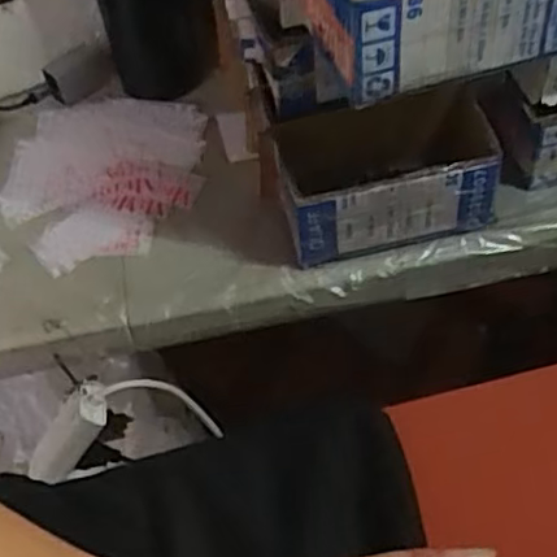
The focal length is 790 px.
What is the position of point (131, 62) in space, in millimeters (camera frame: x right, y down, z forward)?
(-151, -222, 805)

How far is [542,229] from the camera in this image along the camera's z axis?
0.611m

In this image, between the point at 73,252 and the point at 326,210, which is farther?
the point at 73,252

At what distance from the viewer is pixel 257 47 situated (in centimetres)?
60.4

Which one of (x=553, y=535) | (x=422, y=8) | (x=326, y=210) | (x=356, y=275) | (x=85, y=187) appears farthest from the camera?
(x=85, y=187)

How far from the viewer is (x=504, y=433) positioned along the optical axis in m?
0.365

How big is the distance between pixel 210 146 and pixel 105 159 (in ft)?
0.307

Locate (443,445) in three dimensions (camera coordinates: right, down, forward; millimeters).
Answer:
(76, 77, 361)

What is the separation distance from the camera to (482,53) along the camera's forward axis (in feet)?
1.523

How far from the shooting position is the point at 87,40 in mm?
740

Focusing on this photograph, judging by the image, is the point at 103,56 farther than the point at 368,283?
Yes

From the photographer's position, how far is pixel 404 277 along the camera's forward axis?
60.9cm

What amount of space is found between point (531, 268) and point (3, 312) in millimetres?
412

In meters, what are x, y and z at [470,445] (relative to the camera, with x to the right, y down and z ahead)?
(0.088, 0.077, 0.361)

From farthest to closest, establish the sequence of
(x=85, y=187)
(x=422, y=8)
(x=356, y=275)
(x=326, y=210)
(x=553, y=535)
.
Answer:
(x=85, y=187) > (x=356, y=275) > (x=326, y=210) > (x=422, y=8) > (x=553, y=535)

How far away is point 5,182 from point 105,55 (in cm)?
15.2

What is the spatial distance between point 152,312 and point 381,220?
185mm

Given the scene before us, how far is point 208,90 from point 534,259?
1.132ft

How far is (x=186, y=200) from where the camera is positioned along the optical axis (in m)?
0.664

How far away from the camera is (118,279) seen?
60.6cm

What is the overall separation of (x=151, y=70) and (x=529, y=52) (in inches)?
17.62

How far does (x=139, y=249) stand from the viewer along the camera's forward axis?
638mm

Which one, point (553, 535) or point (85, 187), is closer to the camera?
point (553, 535)
